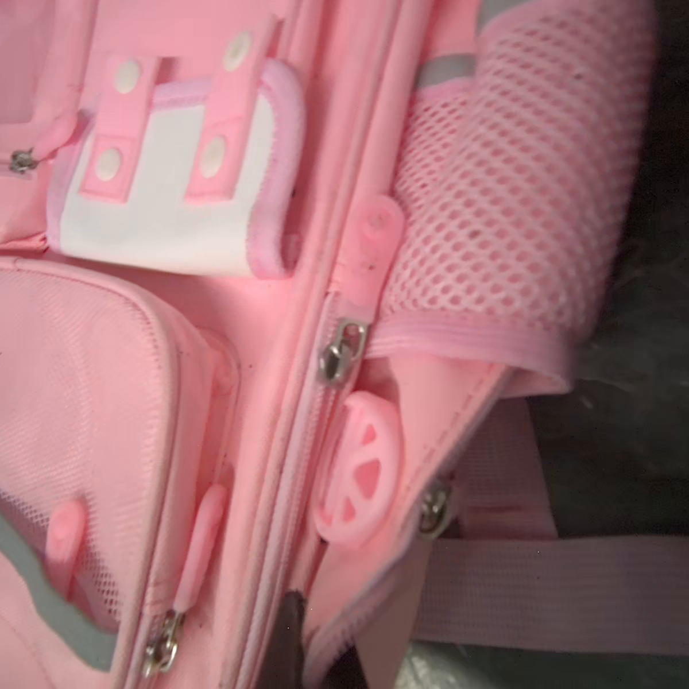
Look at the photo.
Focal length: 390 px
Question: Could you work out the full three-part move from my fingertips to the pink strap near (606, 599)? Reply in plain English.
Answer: 8 cm to the right, 2 cm down and 1 cm forward to reach the pink strap near (606, 599).

